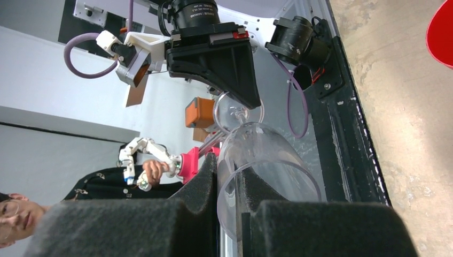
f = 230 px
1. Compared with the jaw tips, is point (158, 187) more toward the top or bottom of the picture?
bottom
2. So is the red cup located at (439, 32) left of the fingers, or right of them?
right
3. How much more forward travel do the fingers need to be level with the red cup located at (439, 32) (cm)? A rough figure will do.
approximately 12 centimeters
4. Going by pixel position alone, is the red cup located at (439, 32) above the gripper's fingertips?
yes
